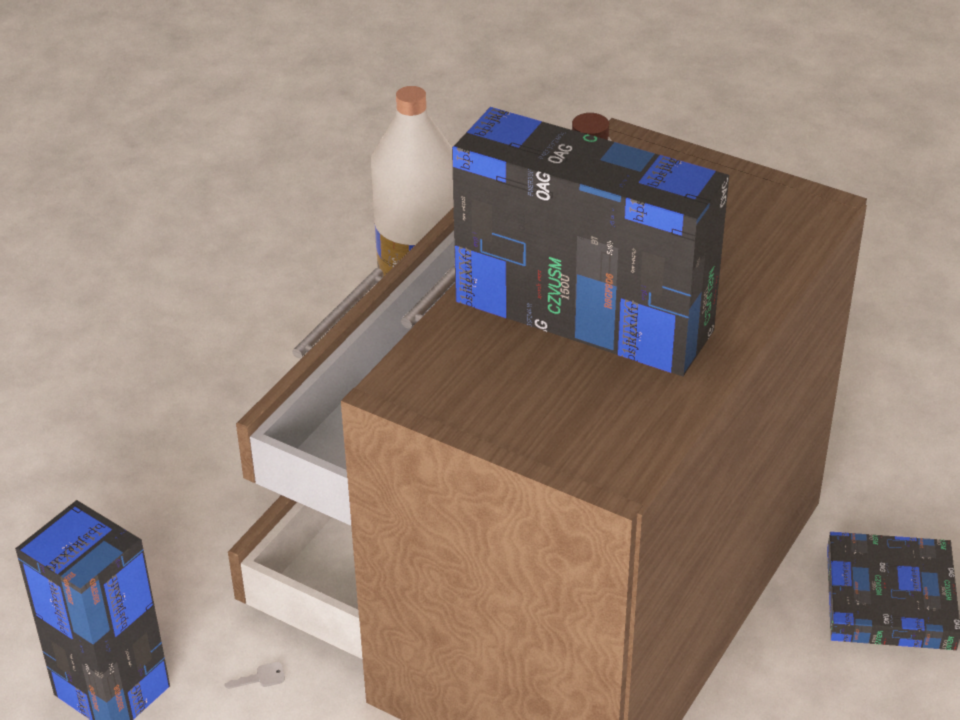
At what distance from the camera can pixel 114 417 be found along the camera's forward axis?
1.92 meters

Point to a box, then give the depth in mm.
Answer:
(588, 238), 1371 mm

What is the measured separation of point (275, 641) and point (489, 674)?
0.27m

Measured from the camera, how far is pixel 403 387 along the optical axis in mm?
1406

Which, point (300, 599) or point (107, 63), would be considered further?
point (107, 63)

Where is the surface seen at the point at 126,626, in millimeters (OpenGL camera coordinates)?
(-302, -228, -1559)

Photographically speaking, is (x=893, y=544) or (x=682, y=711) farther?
(x=893, y=544)

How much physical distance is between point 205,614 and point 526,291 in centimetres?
50.4

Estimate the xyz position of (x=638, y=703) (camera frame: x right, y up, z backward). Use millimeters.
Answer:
(128, -277, -1470)

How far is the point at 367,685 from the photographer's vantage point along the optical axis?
1620 mm

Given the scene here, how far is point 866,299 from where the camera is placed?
2.06m

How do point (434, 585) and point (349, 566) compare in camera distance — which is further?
point (349, 566)

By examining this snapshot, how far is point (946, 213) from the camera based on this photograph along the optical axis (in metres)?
2.17

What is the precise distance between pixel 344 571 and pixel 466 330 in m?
0.37

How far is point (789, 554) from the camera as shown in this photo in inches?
69.61

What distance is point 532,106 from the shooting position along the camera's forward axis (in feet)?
7.73

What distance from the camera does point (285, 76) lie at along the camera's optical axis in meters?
2.42

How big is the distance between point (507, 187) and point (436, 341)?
145 millimetres
